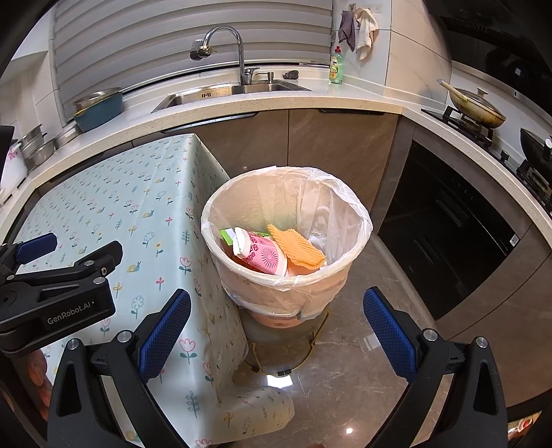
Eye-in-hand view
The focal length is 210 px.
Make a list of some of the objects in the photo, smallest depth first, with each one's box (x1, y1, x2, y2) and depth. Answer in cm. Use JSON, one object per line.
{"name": "orange sponge cloth", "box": [267, 224, 325, 270], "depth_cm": 35.2}
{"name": "white trash bin", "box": [201, 167, 373, 320], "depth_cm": 41.3}
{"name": "green dish soap bottle", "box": [329, 46, 343, 84], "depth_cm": 82.6}
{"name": "stainless steel sink", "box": [152, 80, 309, 113], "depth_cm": 83.0}

